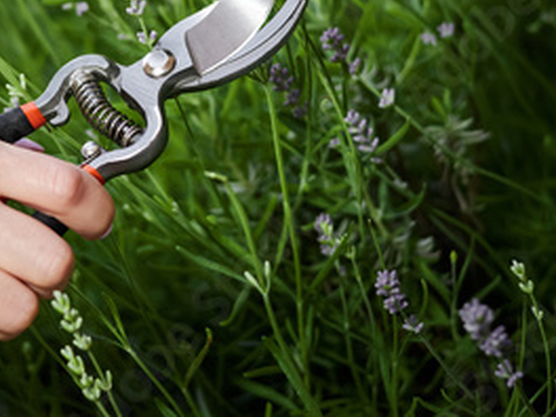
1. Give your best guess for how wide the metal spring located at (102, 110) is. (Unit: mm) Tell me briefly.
9mm
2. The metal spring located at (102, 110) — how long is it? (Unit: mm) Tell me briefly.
28mm end to end.
